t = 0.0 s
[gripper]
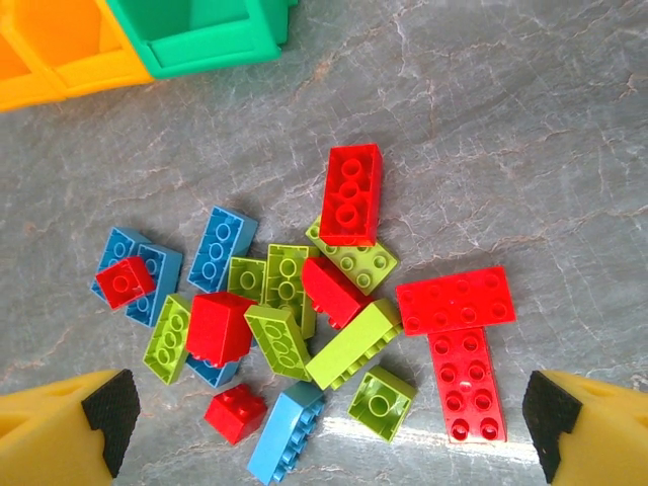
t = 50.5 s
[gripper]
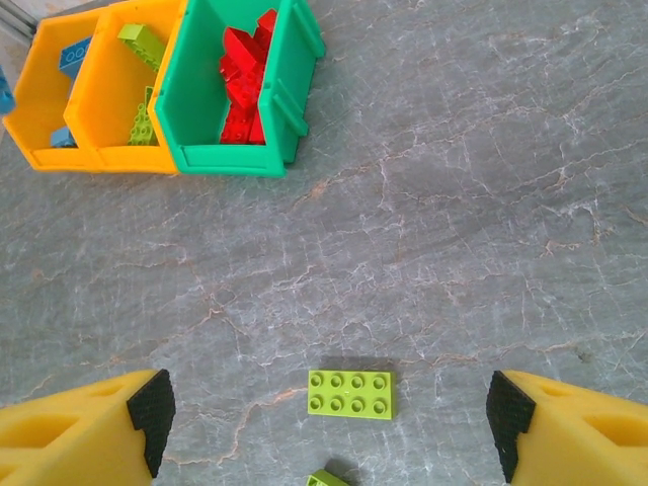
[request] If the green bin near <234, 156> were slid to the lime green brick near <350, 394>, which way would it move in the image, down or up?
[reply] Down
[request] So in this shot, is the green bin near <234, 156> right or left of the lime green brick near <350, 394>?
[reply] Left
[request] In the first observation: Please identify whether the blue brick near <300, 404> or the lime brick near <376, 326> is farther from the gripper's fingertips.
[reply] The blue brick
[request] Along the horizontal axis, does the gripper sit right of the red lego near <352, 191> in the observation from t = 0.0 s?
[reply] Nope
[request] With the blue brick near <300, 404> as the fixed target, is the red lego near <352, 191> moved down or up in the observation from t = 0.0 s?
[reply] Down
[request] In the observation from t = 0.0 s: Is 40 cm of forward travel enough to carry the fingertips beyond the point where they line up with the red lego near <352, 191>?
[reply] Yep
